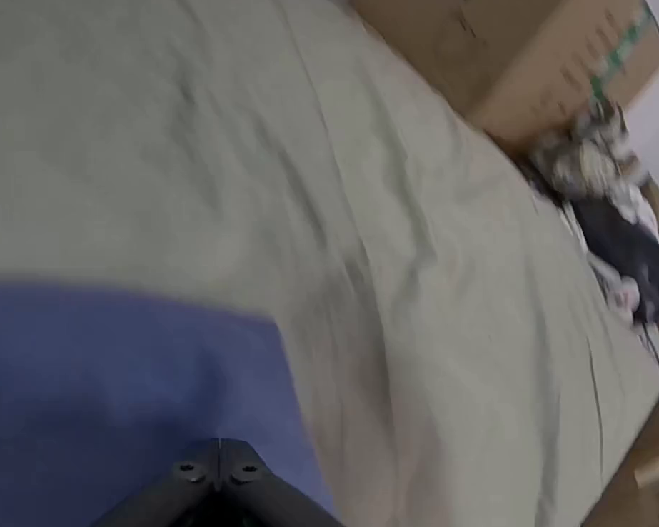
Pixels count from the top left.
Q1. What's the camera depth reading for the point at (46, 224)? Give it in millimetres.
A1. 170

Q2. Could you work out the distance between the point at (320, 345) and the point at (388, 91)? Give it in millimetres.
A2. 478

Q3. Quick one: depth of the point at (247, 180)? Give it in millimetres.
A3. 274

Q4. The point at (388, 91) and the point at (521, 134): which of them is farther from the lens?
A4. point at (521, 134)

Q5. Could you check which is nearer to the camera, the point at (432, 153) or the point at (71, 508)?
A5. point at (71, 508)

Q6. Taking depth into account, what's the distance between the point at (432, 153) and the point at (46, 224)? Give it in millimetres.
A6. 445

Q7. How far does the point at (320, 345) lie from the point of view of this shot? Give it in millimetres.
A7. 221

